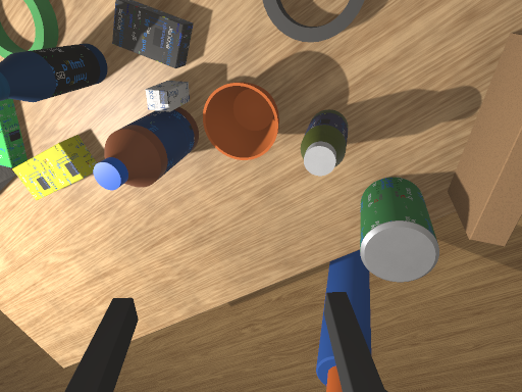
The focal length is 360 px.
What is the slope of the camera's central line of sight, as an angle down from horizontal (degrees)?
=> 59
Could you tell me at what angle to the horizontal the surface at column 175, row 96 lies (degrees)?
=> 90
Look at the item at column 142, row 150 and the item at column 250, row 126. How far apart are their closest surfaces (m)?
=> 0.038
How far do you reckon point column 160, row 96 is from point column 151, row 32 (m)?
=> 0.071
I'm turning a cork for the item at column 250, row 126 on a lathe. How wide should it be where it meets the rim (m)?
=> 0.079
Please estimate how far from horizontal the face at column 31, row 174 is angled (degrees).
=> 0
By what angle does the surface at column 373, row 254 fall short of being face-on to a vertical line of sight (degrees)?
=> 0
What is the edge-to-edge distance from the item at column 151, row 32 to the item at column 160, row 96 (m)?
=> 0.019
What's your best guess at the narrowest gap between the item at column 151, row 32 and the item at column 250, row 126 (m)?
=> 0.059
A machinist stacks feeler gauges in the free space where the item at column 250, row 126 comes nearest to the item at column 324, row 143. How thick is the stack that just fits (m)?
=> 0.028
